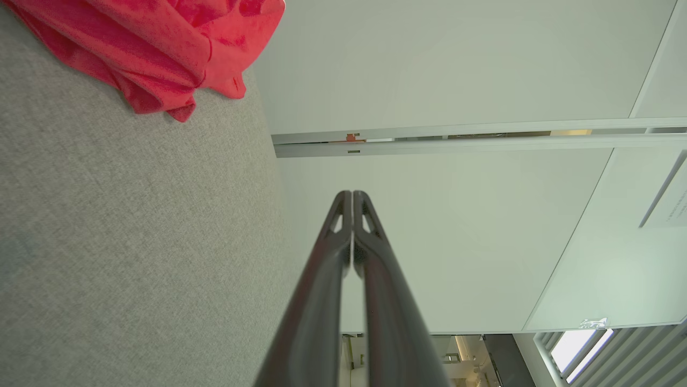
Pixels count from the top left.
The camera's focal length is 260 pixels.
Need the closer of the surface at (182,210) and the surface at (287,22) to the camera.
The surface at (182,210)
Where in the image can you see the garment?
(161,43)
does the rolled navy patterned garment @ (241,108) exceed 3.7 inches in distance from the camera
This image doesn't seem to have a rolled navy patterned garment in it.
